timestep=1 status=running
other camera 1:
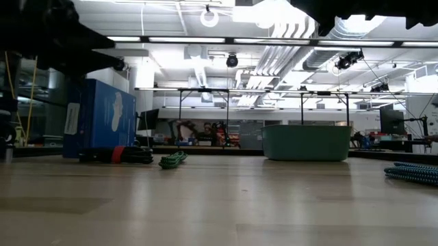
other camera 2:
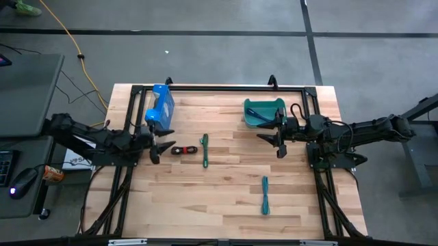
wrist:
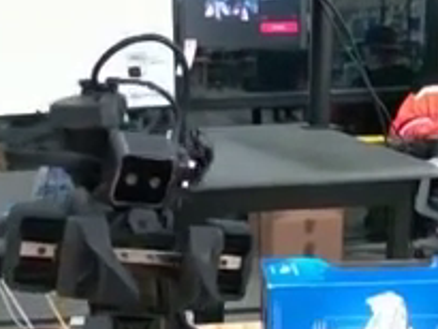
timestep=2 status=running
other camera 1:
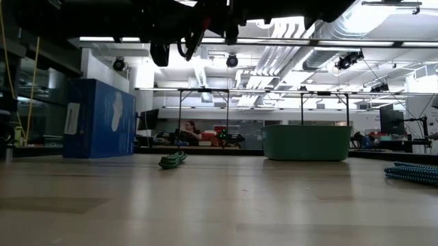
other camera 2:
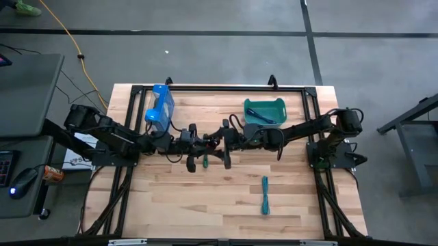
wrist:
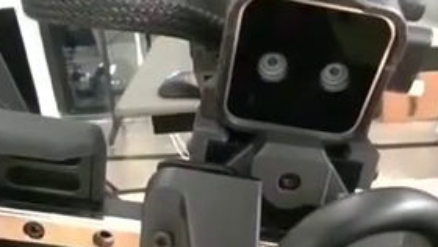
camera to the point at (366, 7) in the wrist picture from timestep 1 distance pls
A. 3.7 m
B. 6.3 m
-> A
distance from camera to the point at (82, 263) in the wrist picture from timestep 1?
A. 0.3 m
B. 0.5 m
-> B
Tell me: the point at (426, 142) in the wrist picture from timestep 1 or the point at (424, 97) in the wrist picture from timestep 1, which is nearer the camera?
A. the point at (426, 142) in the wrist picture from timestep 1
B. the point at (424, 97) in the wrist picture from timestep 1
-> A
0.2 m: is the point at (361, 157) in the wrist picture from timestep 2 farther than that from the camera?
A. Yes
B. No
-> B
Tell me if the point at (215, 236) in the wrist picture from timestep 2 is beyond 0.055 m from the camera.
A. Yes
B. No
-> A
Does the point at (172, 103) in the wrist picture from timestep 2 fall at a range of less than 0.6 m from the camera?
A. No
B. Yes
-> A
